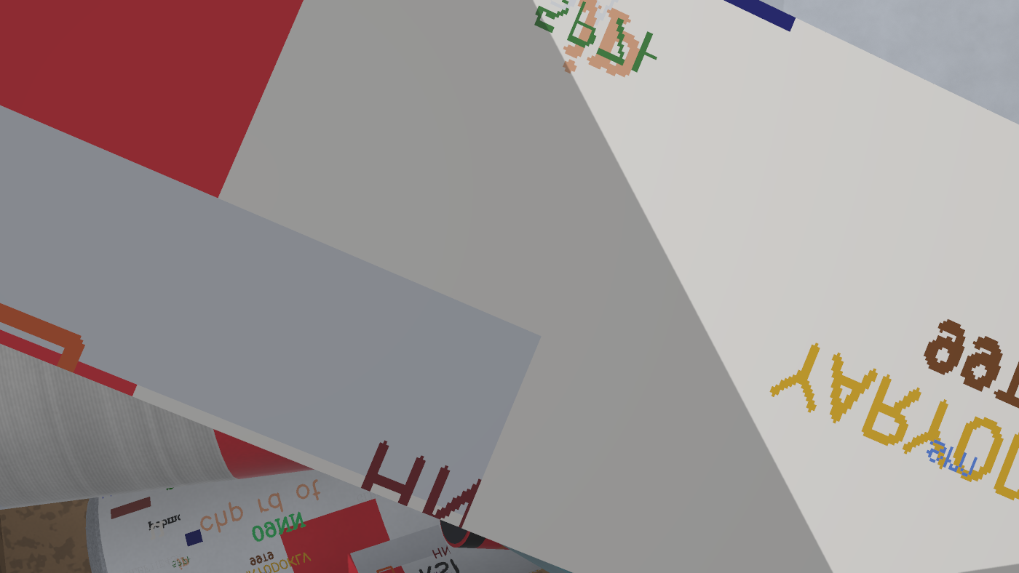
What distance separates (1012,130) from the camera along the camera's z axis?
0.182 metres

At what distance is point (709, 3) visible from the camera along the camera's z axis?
0.176 metres

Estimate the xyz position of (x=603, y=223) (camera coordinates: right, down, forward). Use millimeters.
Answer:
(10, -7, 174)

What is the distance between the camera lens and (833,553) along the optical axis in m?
0.179

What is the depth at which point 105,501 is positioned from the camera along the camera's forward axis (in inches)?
14.10

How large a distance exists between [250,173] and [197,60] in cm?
1.2

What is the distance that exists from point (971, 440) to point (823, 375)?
0.061 ft

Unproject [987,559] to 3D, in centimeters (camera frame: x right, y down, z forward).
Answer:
(5.3, 3.0, 18.2)

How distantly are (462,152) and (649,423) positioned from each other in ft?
0.114

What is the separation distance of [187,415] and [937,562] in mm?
83

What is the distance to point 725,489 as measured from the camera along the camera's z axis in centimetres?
17.7

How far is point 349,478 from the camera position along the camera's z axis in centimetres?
16.9

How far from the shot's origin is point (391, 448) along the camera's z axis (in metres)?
0.170

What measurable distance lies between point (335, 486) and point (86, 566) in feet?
0.494

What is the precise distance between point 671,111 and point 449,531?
6.32 inches

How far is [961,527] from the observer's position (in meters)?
0.182

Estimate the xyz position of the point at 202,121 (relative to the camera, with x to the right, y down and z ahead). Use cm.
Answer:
(-3.1, -1.7, 16.6)

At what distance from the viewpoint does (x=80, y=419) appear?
29.5 centimetres
